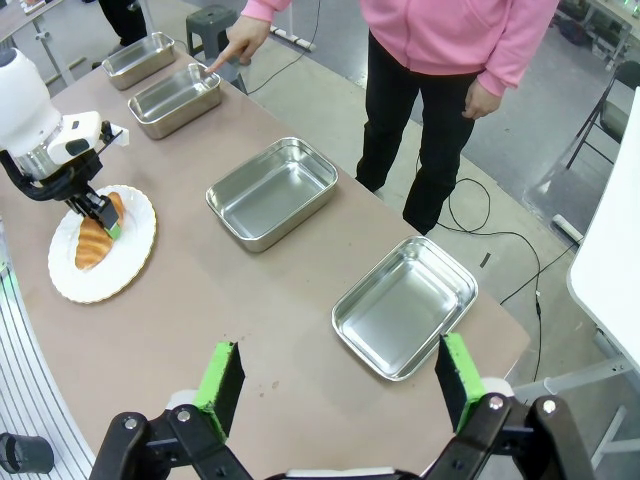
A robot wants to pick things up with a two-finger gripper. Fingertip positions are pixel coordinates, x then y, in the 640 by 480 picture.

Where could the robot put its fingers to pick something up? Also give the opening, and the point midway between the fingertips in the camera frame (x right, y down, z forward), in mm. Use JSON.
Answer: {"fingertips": [[212, 235], [237, 216]], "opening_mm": 50, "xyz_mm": [-146, -32, 538]}

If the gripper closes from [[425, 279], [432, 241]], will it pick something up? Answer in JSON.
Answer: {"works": true}

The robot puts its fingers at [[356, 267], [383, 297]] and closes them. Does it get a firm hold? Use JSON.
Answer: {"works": true}

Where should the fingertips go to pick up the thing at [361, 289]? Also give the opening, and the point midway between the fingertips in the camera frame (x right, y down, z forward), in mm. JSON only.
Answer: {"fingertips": [[364, 268], [383, 288]], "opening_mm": 40, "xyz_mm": [75, 45, 506]}

